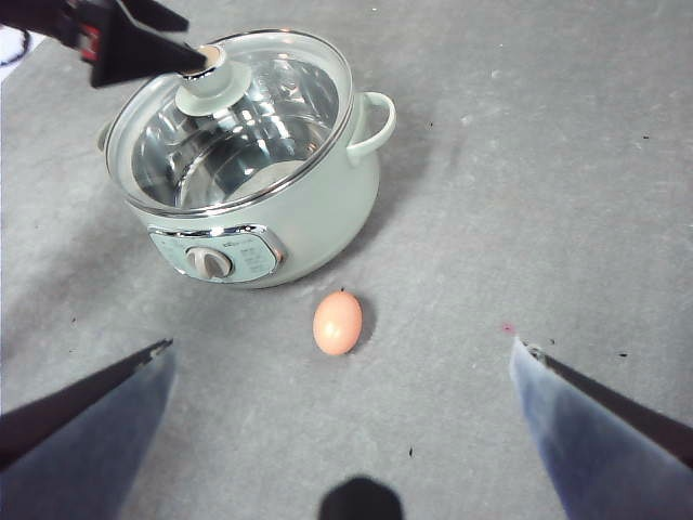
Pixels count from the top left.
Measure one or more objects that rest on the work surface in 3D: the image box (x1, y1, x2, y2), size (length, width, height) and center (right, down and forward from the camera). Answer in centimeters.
1. orange egg: [313, 290, 362, 355], [5.2, 3.9, 3.7], [-0.5, 6.0, 43.2] cm

